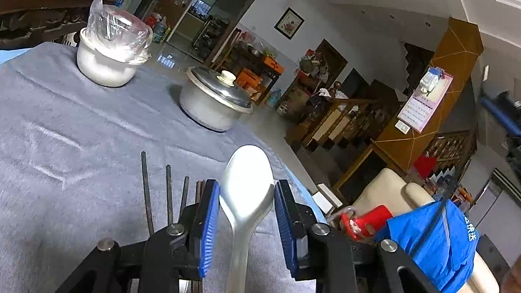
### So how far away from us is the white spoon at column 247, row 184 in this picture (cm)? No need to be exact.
12

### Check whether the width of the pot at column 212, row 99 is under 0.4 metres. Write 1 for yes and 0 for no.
1

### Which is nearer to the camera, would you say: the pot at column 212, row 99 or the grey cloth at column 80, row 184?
grey cloth

